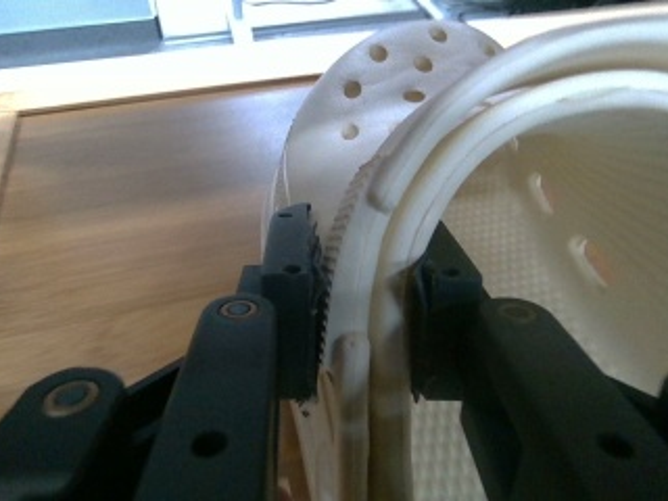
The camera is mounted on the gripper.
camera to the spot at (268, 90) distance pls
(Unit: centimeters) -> Somewhere near 26.5 cm.
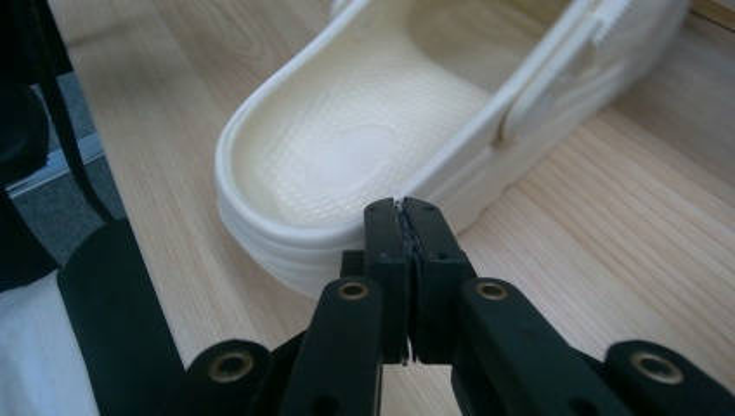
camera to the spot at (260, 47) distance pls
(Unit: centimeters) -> Somewhere near 23.5 cm.
